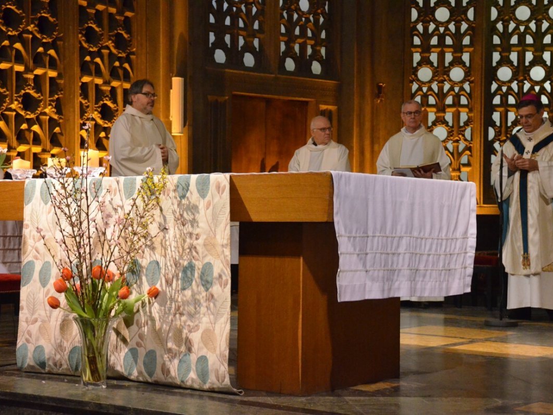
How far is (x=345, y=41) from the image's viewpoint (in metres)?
18.0

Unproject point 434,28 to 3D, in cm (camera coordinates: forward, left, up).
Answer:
(1779, -169, 191)

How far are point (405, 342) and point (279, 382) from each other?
3.29 meters

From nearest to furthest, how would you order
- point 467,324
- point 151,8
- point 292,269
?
point 292,269 → point 467,324 → point 151,8

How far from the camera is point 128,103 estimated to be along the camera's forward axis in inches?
430

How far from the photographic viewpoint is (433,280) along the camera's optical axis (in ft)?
25.4

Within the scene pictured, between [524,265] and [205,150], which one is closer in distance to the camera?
[524,265]

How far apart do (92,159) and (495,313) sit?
3676 mm

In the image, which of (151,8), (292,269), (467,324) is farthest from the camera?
(151,8)

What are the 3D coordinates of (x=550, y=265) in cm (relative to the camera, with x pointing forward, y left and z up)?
(1268, -209, -44)

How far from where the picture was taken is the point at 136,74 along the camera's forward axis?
50.8ft

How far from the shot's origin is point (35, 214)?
26.7 ft

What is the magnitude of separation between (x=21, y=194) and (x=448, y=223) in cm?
213

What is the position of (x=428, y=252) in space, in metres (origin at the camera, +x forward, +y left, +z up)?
(7.71, -0.70, -0.21)

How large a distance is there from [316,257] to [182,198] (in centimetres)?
65

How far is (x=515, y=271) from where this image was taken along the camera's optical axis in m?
12.8

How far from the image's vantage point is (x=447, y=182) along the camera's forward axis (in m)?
8.03

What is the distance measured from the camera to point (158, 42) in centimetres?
1555

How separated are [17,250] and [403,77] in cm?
891

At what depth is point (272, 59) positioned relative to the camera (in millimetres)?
17258

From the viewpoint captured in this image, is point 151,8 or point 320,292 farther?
point 151,8

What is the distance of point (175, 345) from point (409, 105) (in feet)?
20.6
